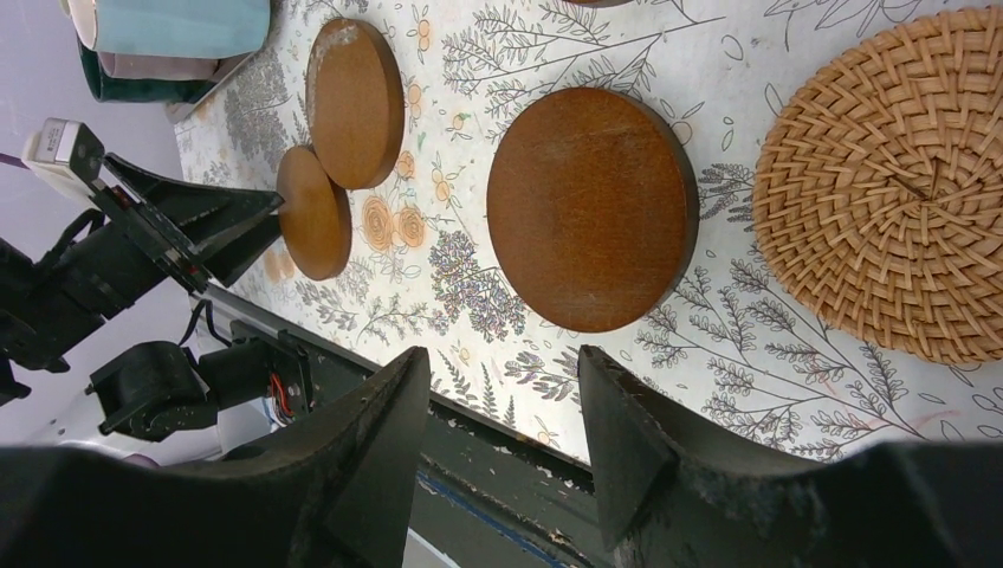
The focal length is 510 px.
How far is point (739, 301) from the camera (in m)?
0.197
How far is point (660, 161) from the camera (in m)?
0.197
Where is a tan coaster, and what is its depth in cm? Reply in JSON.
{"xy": [594, 212], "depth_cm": 22.2}
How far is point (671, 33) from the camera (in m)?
0.194
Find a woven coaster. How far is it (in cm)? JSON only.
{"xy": [879, 189], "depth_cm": 15.3}
